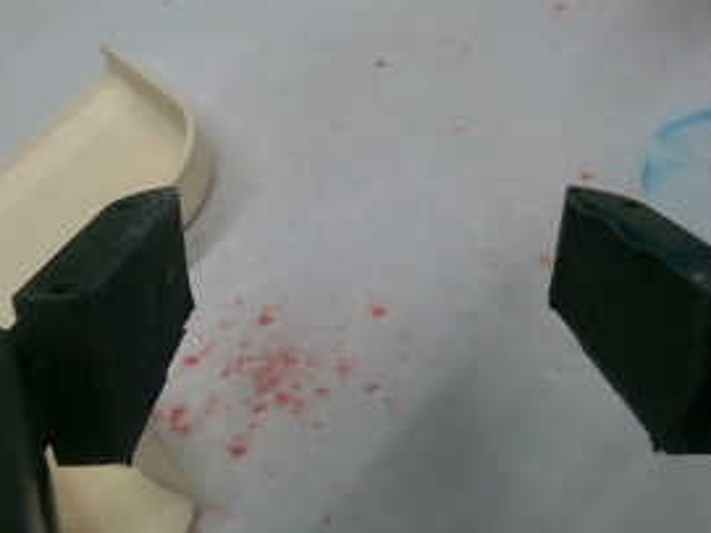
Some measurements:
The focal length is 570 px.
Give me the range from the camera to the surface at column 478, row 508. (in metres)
The depth of the surface at column 478, row 508 is 0.125 metres.
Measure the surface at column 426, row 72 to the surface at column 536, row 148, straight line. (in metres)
A straight line from the surface at column 426, row 72 to the surface at column 536, row 148 would be 0.051 metres long.
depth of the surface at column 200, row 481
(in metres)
The depth of the surface at column 200, row 481 is 0.143 metres.
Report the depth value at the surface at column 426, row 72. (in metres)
In camera coordinates, the surface at column 426, row 72 has a depth of 0.195 metres.
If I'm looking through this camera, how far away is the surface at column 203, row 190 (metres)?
Measured from the camera, the surface at column 203, row 190 is 0.187 metres away.
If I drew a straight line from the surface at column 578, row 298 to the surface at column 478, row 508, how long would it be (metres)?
The distance separating the surface at column 578, row 298 and the surface at column 478, row 508 is roughly 0.054 metres.
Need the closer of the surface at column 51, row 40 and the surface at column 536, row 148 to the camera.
In the comparison between the surface at column 51, row 40 and the surface at column 536, row 148, the closer to the camera is the surface at column 536, row 148.
